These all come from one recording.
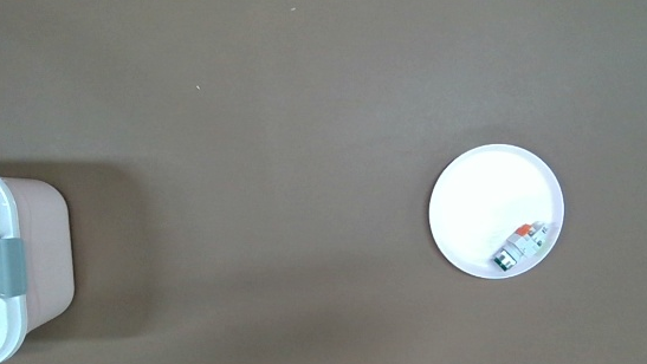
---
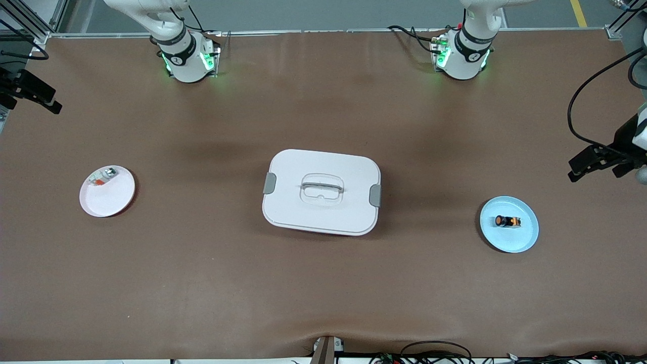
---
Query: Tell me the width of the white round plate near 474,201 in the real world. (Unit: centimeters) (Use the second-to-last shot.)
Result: 18.6
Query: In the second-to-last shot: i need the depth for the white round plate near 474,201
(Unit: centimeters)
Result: 63.3
